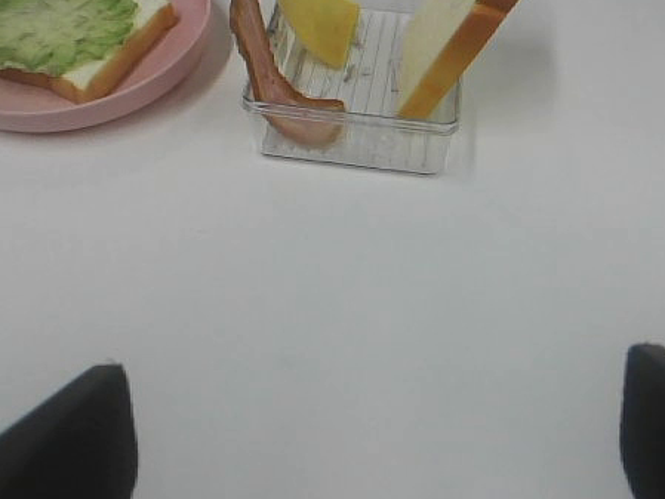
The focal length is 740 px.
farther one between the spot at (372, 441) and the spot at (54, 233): The spot at (54, 233)
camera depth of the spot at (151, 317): 41 cm
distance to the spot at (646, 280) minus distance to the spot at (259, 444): 6 cm
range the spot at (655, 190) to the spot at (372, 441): 25 cm
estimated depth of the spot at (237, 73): 53 cm
